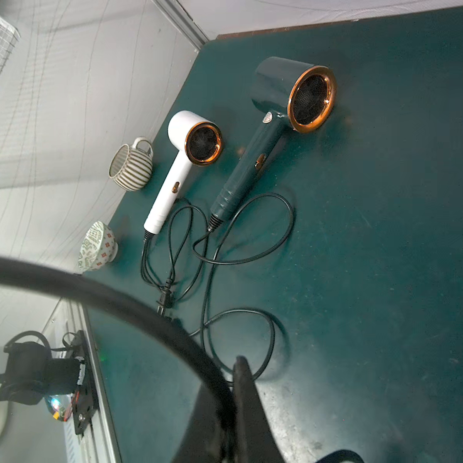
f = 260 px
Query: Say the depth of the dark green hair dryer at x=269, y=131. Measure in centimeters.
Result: around 38.0 cm
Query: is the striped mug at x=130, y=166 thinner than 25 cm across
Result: yes
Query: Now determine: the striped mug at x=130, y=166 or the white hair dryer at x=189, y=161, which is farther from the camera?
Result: the striped mug
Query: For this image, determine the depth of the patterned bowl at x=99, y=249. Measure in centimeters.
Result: around 60.1 cm
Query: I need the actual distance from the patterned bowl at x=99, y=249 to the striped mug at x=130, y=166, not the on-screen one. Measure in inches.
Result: around 7.8 in
